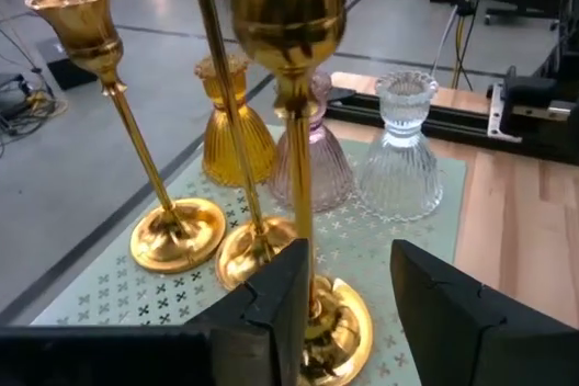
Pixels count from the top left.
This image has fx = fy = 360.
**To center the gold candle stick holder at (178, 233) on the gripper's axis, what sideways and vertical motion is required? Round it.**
10 centimetres to the left / 5 centimetres down

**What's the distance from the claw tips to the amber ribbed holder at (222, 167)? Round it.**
20 centimetres

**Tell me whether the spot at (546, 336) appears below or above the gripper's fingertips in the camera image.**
below

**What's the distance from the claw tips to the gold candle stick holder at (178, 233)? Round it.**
16 centimetres

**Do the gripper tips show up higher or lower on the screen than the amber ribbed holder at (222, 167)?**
lower

